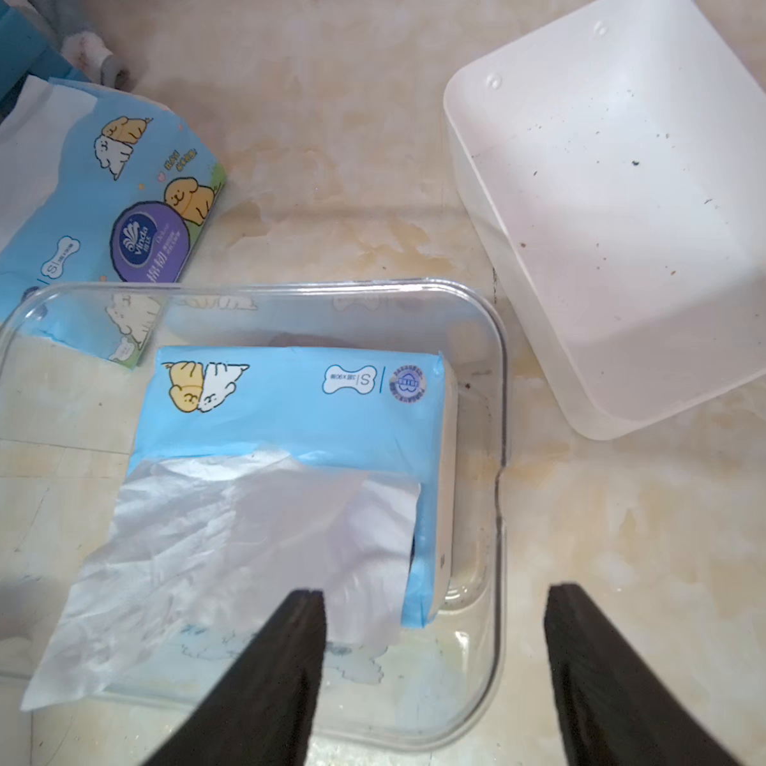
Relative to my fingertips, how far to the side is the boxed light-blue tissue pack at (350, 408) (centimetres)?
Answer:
left: 3.3 centimeters
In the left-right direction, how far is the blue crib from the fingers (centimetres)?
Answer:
left: 26.1 centimeters
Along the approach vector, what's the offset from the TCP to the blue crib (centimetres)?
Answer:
25.8 centimeters
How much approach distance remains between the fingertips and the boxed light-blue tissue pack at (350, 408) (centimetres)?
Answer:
8.8 centimeters
